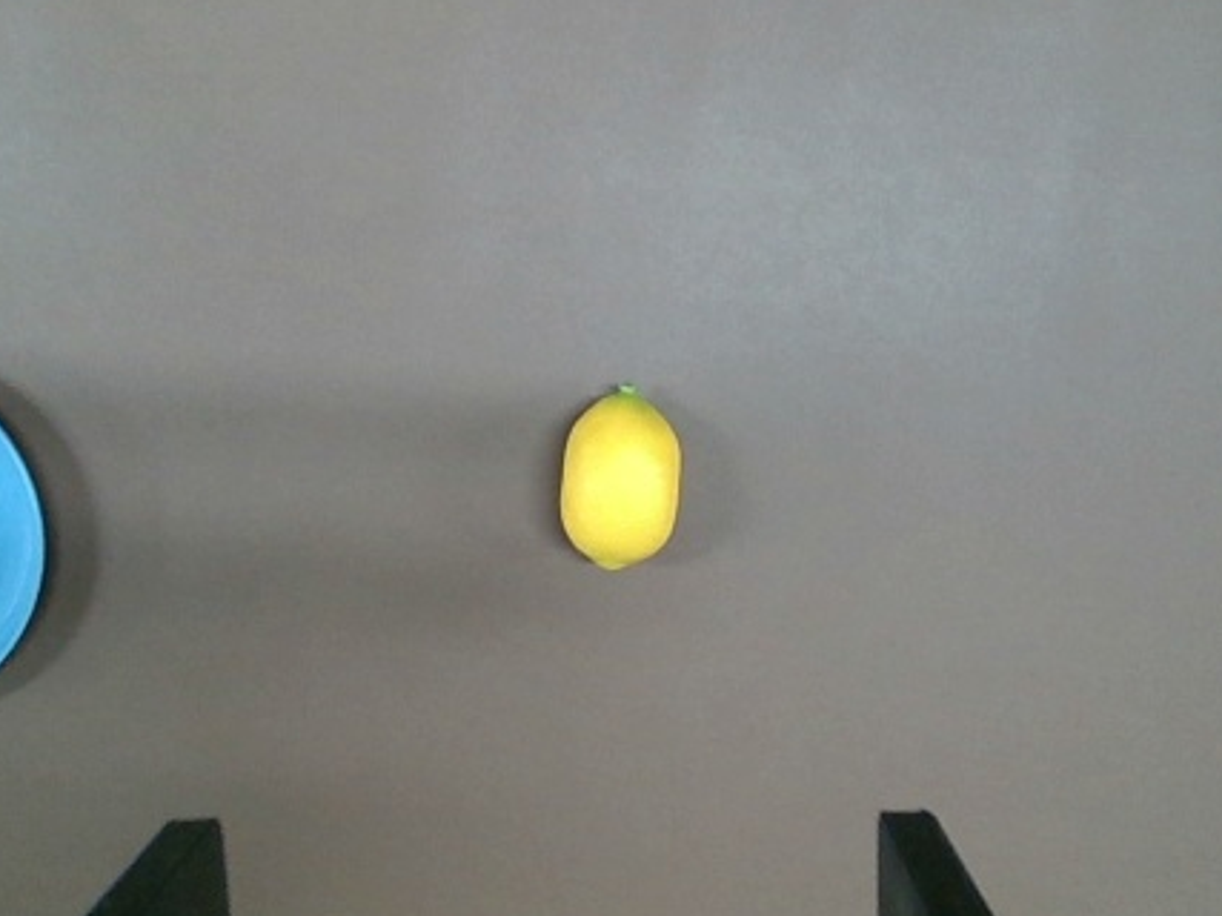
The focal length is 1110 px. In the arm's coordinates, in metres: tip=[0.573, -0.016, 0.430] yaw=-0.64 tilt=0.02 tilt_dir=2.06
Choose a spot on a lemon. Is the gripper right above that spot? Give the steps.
Lemon: pixel (616, 505)
Going straight down, the gripper lands at: (614, 466)
Gap right in the image ≈ 0.002 m
Gap up in the image ≈ -0.019 m
Image right, in the arm's axes = (cos(yaw), sin(yaw)) = (cos(-0.64), sin(-0.64)) = (0.802, -0.597)
Image up, in the arm's axes = (-sin(yaw), cos(yaw)) = (0.597, 0.802)
Move = gap right × image right + gap up × image up = 0.002 × (0.802, -0.597) + (-0.019) × (0.597, 0.802) = (-0.010, -0.016) m
Goal = tip + move = (0.573, -0.016) + (-0.010, -0.016) = (0.563, -0.032) m
Length of the move = √((-0.010)² + (-0.016)²) = 0.019 m
Lined up (within 0.02 m)? 0.019 < 0.02, so yes
